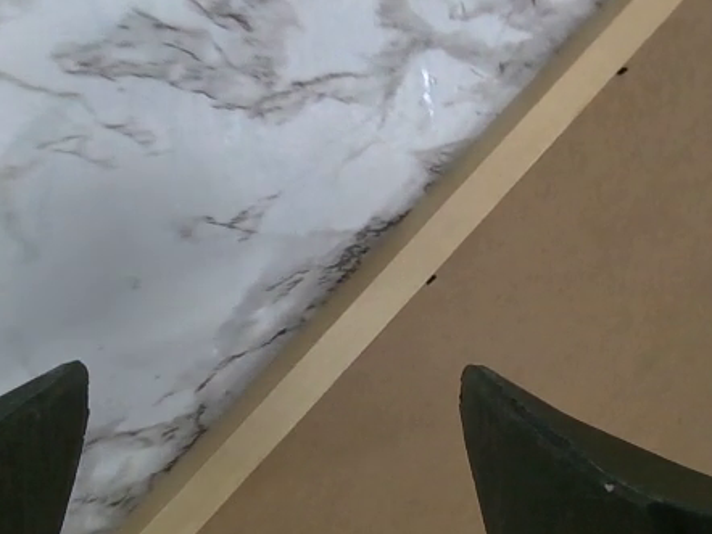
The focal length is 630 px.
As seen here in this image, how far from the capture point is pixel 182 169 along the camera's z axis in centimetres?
19.0

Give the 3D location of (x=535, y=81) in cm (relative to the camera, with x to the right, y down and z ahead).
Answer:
(6.4, -6.7, 23.8)

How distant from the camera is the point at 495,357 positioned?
0.806ft

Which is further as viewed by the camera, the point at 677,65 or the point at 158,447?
the point at 677,65

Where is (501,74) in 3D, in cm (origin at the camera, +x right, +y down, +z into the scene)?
(5.1, -6.8, 23.2)

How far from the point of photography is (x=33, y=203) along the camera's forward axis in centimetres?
17.4

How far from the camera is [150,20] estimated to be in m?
0.18

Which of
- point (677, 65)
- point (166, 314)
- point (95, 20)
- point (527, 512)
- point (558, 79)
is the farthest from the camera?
point (677, 65)

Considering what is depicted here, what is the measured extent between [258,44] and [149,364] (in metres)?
0.10

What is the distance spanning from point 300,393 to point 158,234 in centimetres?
7.0

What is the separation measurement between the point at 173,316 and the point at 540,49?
16.1 cm

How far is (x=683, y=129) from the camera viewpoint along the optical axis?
26.4 centimetres

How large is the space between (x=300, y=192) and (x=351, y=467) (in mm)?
101

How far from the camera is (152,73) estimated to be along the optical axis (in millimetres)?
182

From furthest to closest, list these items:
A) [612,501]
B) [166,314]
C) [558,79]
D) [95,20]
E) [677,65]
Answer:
[677,65]
[558,79]
[166,314]
[95,20]
[612,501]

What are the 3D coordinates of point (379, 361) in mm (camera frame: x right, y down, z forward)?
(8, 34, 225)

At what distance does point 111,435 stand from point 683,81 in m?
0.25

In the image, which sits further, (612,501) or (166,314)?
(166,314)

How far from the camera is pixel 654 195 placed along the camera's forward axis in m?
0.26

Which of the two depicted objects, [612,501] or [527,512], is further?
[527,512]

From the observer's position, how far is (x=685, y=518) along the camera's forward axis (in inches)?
2.54

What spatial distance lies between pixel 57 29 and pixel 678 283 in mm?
255

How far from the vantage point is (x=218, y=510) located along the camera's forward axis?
207mm
